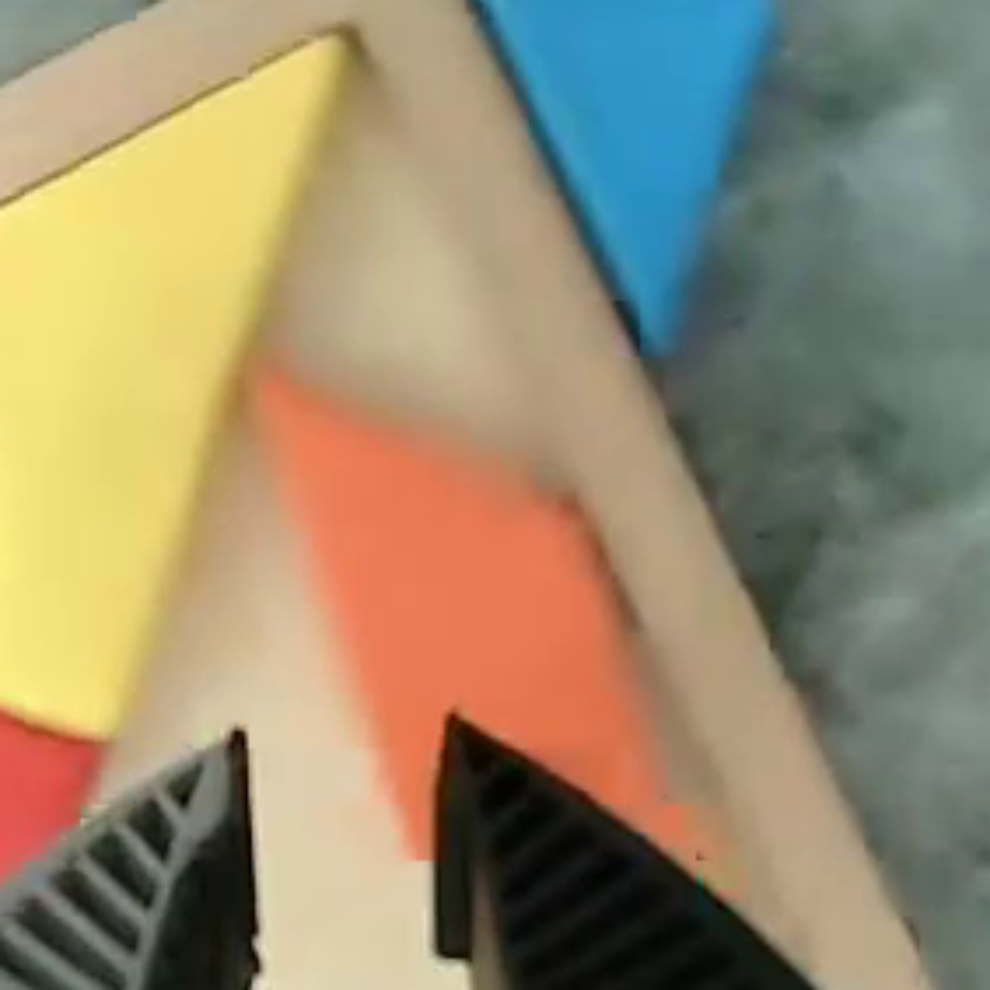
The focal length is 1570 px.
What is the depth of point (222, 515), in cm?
14.9
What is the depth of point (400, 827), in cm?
14.8
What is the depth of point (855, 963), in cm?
14.2
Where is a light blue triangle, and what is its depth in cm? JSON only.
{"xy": [638, 47], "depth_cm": 13.8}
